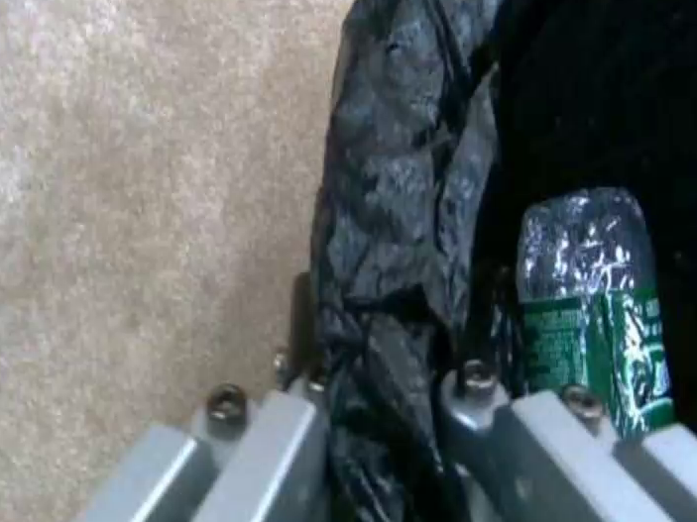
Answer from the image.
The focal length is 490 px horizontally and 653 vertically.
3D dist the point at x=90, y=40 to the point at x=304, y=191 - 16.3 cm.
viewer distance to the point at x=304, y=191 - 35.4 cm.
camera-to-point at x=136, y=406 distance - 27.9 cm.
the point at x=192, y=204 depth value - 31.9 cm.
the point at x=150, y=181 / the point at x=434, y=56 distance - 24.2 cm.
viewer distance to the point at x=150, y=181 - 31.1 cm.
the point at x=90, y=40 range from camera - 31.6 cm.
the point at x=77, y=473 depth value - 26.0 cm.
